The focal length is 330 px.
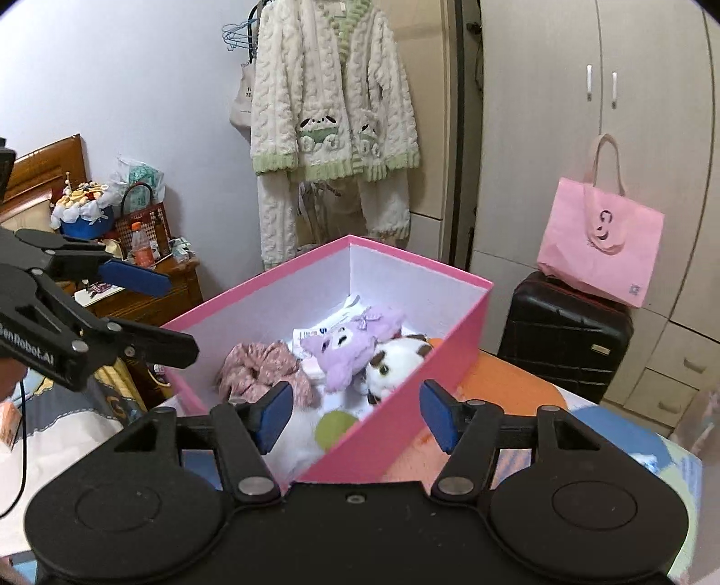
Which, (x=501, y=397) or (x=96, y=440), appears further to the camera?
(x=96, y=440)

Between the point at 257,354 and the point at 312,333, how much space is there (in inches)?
3.31

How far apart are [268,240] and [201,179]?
0.604 meters

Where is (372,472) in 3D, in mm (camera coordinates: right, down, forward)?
(10, 142, 243)

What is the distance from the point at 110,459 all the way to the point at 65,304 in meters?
0.103

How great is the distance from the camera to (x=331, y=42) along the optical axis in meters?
0.794

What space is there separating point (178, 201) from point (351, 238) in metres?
1.171

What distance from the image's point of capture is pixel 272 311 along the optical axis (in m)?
0.386

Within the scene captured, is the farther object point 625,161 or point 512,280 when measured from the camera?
point 512,280

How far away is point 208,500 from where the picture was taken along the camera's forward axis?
46mm

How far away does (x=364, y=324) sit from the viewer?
0.345m

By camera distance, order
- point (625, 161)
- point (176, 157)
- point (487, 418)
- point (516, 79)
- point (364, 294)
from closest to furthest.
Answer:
point (487, 418) → point (364, 294) → point (625, 161) → point (516, 79) → point (176, 157)

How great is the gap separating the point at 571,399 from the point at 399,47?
1.232m

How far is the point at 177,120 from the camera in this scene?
3.694 feet

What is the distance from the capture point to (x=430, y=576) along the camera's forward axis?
0.033 metres

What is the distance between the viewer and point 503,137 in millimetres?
854

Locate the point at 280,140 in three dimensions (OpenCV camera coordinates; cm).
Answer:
(-21.1, -40.9, 82.8)

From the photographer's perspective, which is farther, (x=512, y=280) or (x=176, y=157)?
(x=176, y=157)

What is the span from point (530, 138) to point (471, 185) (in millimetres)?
311

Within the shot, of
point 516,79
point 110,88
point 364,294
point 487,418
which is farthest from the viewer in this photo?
point 110,88

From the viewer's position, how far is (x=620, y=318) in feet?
2.234

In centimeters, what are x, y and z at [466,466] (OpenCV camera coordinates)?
(2.2, 3.6, 6.2)

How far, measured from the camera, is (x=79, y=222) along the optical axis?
817mm
